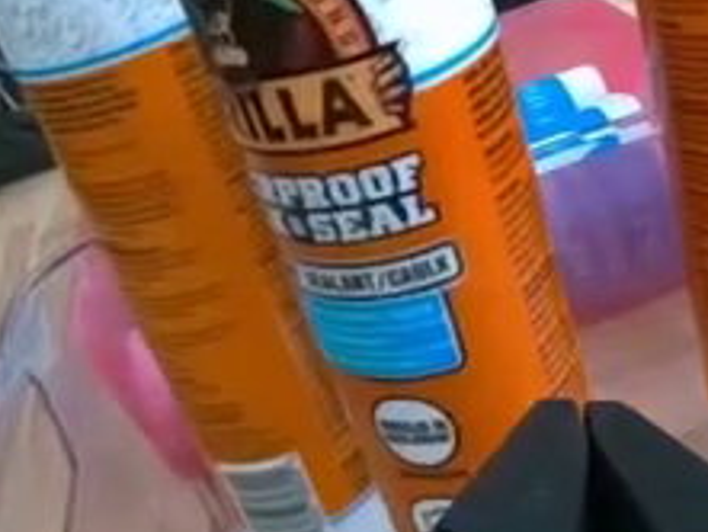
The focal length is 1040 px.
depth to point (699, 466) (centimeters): 8.4
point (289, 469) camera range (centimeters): 28.9
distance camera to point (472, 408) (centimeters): 18.7
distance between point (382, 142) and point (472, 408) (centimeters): 5.4
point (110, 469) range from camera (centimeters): 37.9
